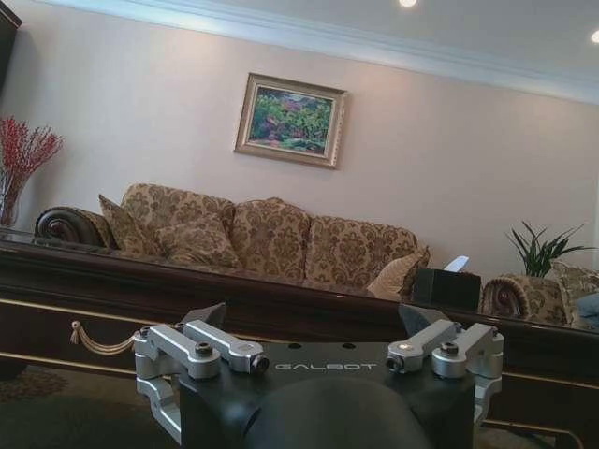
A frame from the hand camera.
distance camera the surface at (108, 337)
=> Around 658 mm
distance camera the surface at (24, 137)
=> Around 2595 mm
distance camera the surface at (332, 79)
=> Around 2993 mm
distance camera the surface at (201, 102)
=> Around 2898 mm
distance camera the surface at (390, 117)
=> Around 2988 mm
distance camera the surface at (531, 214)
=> Around 2965 mm
